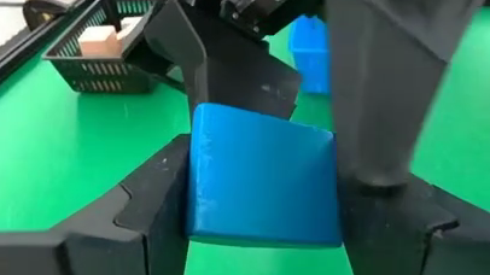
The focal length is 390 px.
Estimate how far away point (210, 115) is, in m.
0.10
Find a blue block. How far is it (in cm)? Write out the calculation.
Location: (262, 158)
Edge pixels: (263, 244), (268, 116)
Size in the image = √((268 - 263)² + (244 - 116)²) = 128 px
Actual size ≈ 3.1 cm
Depth = focal length · actual size / size in the image = 390 · 3.1 / 128 = 9.4 cm
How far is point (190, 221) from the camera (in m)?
0.09
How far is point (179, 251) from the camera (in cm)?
8.4
